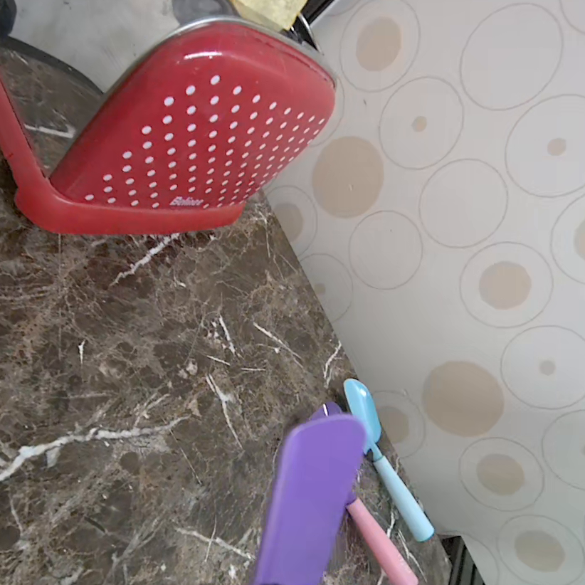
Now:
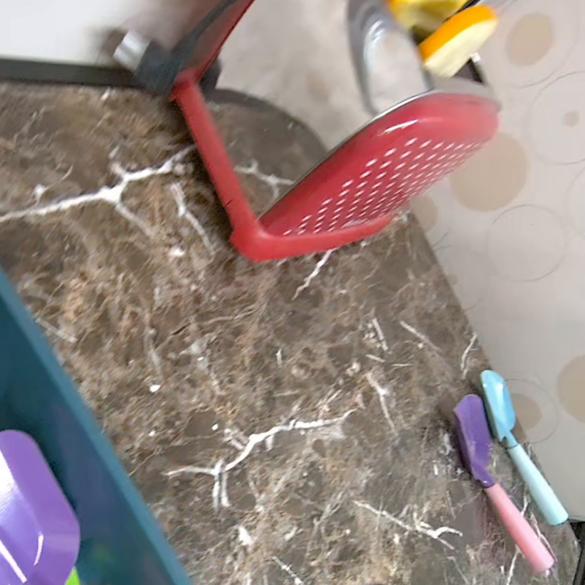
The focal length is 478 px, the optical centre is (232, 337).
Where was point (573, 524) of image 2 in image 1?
[444, 540]
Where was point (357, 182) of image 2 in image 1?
[161, 131]
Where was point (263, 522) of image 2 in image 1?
[28, 564]
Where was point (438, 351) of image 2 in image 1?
[297, 358]
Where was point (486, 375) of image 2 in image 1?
[349, 383]
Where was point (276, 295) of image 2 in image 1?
[86, 279]
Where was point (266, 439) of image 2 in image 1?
[47, 452]
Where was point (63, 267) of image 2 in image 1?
out of view
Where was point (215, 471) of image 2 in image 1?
out of view
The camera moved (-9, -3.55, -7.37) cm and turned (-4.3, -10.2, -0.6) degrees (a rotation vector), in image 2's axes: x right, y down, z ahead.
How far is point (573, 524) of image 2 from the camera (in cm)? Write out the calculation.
Same point in image 1: (444, 540)
Lens distortion: small, but non-square pixels can throw off triangulation
Depth ≈ 75.7 cm
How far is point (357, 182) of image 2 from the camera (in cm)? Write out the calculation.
Same point in image 1: (161, 131)
Lens distortion: small, but non-square pixels can throw off triangulation
Depth ≈ 38.5 cm
